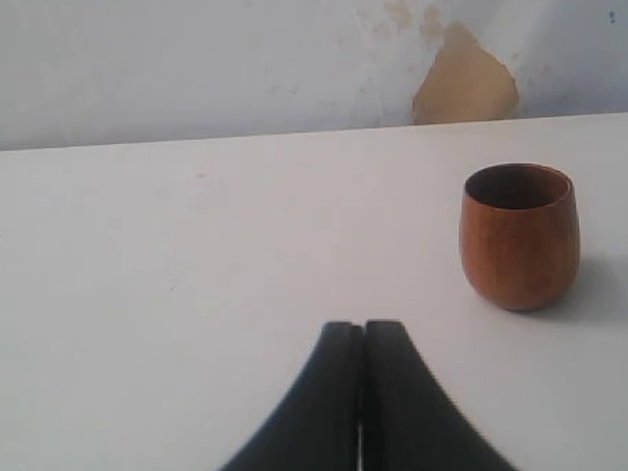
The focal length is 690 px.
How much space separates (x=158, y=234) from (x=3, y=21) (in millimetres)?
349

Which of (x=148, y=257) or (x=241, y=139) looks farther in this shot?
(x=241, y=139)

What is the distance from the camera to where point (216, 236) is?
57.3 centimetres

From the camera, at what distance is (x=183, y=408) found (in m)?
0.405

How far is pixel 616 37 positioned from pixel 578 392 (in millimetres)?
458

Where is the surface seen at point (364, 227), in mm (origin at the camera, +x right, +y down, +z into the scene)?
(41, -7, 556)

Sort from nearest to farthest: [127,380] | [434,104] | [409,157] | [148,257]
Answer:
[127,380] → [148,257] → [409,157] → [434,104]

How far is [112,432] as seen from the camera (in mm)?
396

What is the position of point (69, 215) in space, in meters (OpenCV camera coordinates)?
(-0.222, -0.019, 0.644)

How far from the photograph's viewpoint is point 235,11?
71.7 cm

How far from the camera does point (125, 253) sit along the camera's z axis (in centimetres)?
57.0

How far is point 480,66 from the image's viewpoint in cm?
71.9

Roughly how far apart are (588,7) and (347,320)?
0.444m

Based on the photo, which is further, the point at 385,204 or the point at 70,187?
the point at 70,187

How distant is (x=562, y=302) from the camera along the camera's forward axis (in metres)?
0.437

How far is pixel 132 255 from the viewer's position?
0.566 metres

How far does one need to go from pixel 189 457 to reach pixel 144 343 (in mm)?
110

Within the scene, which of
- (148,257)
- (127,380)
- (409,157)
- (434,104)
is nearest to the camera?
(127,380)

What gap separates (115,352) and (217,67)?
0.393 metres

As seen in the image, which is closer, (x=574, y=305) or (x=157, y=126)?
(x=574, y=305)

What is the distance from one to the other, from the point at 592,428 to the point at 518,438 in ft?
0.123

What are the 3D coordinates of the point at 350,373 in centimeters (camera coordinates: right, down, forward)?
(0.5, 1.9, 9.7)

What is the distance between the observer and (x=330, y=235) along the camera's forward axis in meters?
0.551
